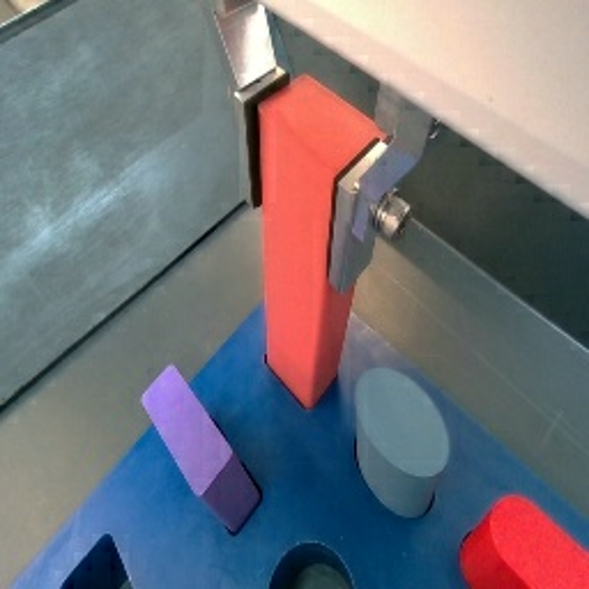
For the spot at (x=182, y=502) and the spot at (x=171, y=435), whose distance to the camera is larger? The spot at (x=182, y=502)
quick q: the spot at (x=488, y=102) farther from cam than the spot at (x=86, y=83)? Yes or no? No
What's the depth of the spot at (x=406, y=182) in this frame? 13.0in
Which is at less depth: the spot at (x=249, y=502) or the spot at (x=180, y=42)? The spot at (x=249, y=502)
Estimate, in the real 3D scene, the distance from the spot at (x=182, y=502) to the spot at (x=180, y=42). 13.1in
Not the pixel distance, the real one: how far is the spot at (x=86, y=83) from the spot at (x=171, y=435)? 11.7in
